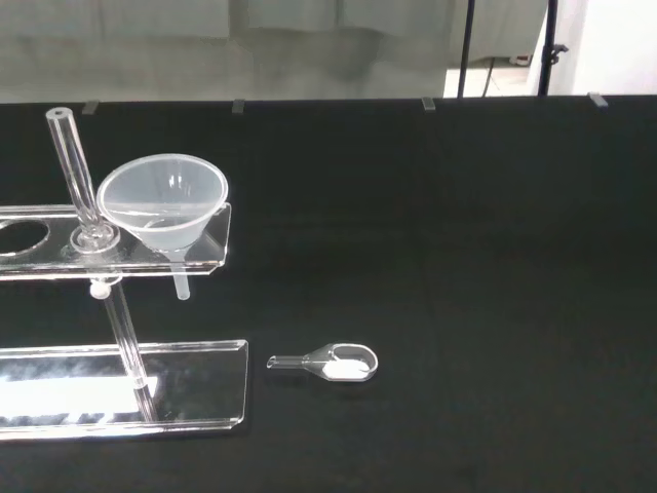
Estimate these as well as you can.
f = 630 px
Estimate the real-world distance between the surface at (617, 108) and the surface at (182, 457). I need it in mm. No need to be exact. 869 millimetres
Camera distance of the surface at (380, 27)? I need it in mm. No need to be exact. 1138 millimetres
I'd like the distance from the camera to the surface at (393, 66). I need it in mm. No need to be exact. 1187 millimetres
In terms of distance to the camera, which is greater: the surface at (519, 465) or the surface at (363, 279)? the surface at (363, 279)
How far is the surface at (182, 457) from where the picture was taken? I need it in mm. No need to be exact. 535 millimetres
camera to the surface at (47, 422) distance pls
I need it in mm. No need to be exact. 559 millimetres
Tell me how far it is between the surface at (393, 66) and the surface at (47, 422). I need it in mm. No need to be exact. 882 millimetres
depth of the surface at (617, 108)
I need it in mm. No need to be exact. 1028 millimetres
